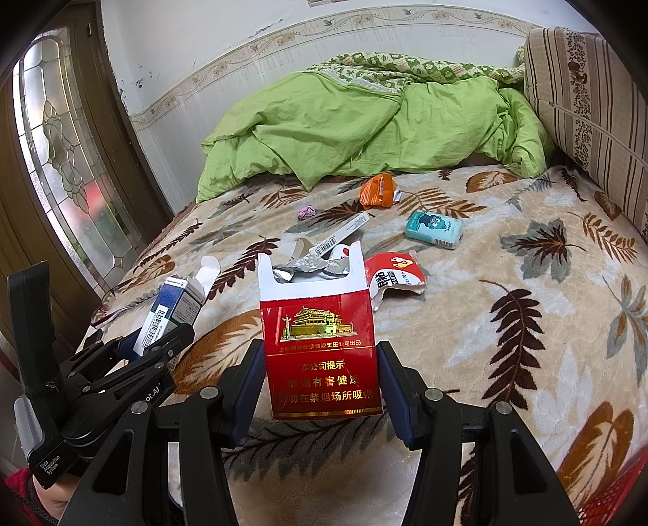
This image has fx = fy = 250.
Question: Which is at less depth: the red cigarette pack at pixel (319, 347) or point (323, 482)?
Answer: The red cigarette pack at pixel (319, 347)

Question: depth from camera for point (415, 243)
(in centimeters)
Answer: 31.9 cm

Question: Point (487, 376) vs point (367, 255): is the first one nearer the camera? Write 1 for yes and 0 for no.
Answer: 1

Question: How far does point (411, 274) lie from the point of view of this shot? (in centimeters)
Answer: 24.3 cm

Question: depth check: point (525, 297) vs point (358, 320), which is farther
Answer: Point (525, 297)

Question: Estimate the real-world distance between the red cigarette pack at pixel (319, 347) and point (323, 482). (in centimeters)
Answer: 11.7 cm

